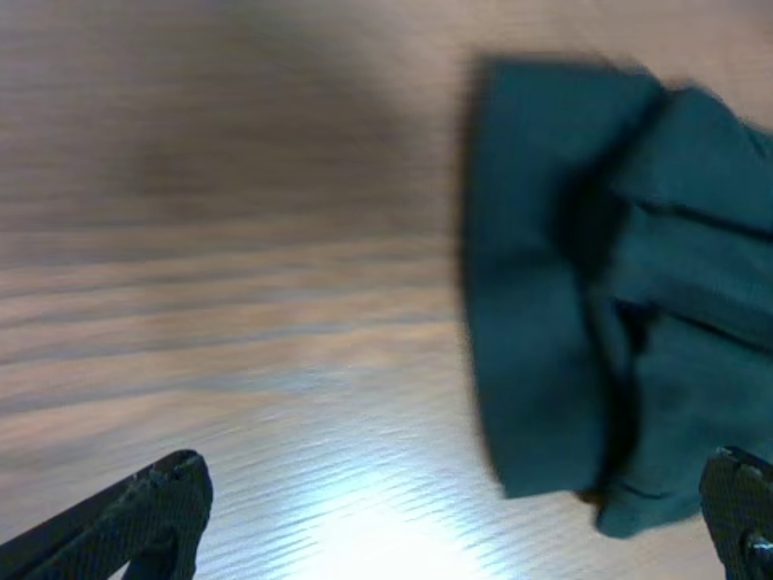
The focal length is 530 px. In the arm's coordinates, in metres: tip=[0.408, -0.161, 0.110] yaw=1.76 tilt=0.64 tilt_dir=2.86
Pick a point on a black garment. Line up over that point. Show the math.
Black garment: pixel (717, 276)
Where the gripper would land: (356, 404)
Offset right in the image ~ 0.129 m
Offset up in the image ~ 0.052 m
Image right, in the arm's axes = (cos(yaw), sin(yaw)) = (cos(1.76), sin(1.76)) = (-0.188, 0.982)
Image up, in the arm's axes = (-sin(yaw), cos(yaw)) = (-0.982, -0.188)
Move = offset right * image right + offset up * image up = 0.129 * (-0.188, 0.982) + 0.052 * (-0.982, -0.188) = (-0.075, 0.117) m
Target = tip + move = (0.408, -0.161) + (-0.075, 0.117) = (0.333, -0.044) m
Length of the move = sqrt((-0.075)**2 + 0.117**2) = 0.139 m
Lined up already (within 0.02 m)? 0.139 >= 0.02, so no
